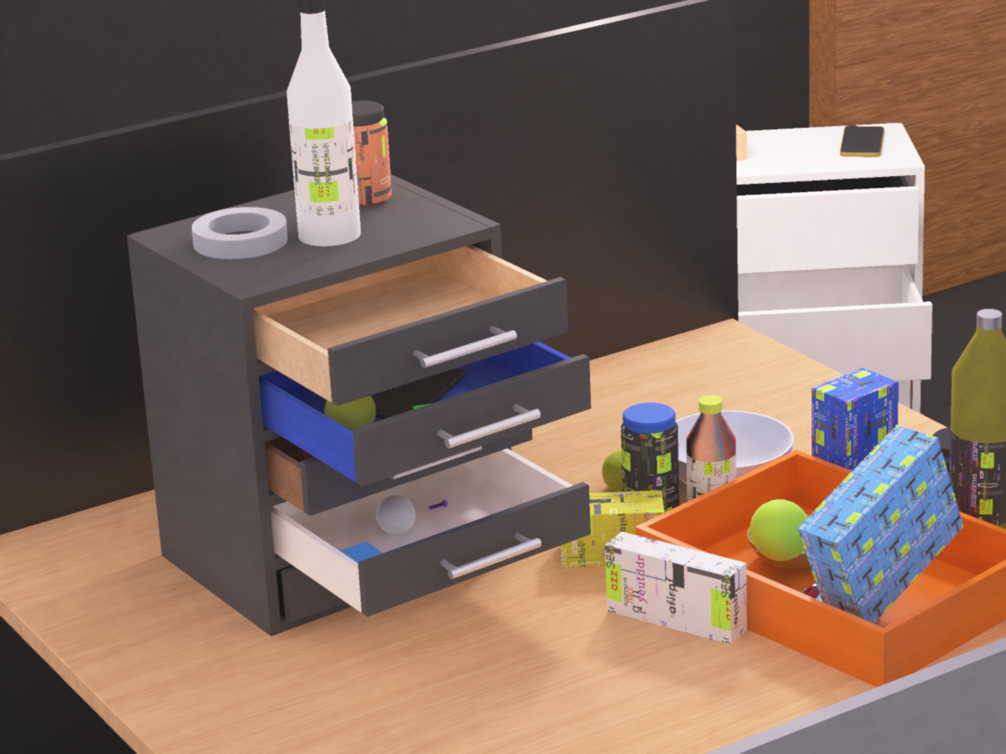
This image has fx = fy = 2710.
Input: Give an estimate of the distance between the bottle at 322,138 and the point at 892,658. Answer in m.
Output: 0.91 m
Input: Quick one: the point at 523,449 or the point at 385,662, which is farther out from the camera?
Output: the point at 523,449
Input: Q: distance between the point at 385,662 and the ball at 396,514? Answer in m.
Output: 0.18 m
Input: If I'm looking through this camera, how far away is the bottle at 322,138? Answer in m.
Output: 3.24 m
